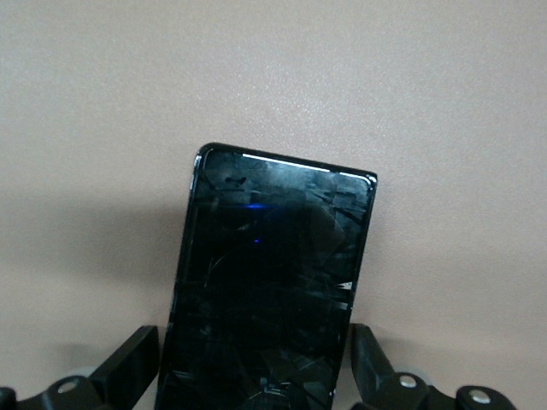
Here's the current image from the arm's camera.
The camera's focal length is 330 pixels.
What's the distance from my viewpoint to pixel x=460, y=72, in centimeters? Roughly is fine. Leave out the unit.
14
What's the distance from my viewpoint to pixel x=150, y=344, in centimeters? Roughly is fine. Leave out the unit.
14
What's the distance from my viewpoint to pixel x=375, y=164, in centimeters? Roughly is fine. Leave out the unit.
14
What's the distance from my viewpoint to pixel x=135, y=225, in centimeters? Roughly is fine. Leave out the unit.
14
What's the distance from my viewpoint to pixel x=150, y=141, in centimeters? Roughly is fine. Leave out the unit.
13
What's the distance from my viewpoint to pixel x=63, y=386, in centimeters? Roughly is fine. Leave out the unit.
10
